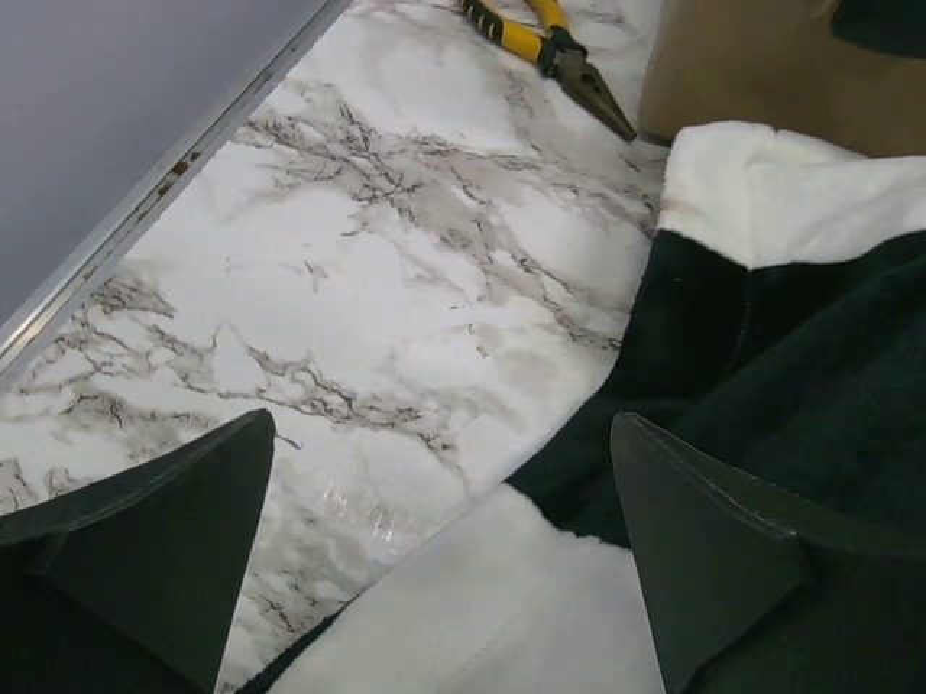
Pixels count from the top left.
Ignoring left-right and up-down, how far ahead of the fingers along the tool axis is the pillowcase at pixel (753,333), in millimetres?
67 millimetres
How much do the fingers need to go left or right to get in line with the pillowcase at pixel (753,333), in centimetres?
11.9 centimetres to the right
